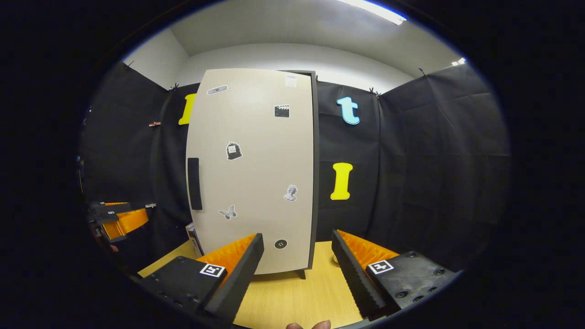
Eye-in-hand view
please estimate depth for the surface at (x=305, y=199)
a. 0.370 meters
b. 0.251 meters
a. 0.370 meters
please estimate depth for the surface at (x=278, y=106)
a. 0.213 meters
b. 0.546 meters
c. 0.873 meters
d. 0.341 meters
d. 0.341 meters
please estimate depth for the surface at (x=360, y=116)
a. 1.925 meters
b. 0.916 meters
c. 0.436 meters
b. 0.916 meters
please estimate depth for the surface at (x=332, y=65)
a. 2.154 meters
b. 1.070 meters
b. 1.070 meters
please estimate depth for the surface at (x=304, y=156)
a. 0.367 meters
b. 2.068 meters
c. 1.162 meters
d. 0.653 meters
a. 0.367 meters
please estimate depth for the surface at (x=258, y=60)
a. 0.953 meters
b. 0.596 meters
a. 0.953 meters
